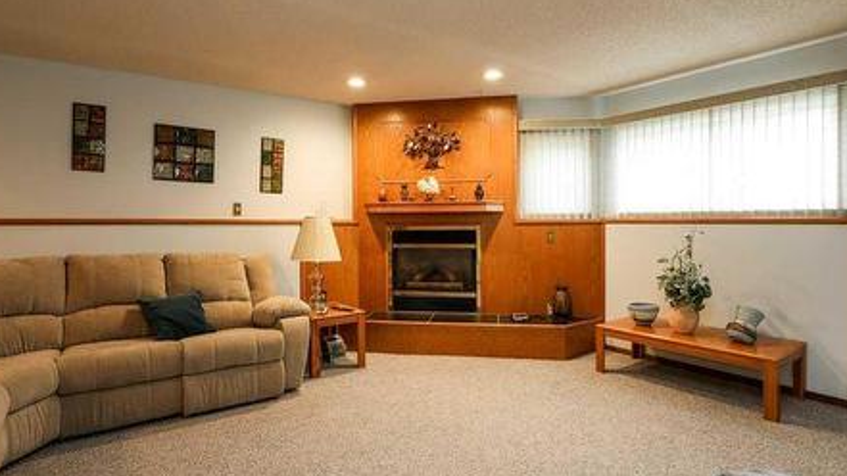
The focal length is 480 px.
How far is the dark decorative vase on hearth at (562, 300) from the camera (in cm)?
460.9
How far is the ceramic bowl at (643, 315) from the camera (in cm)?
380.1
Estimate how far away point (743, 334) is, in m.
3.221
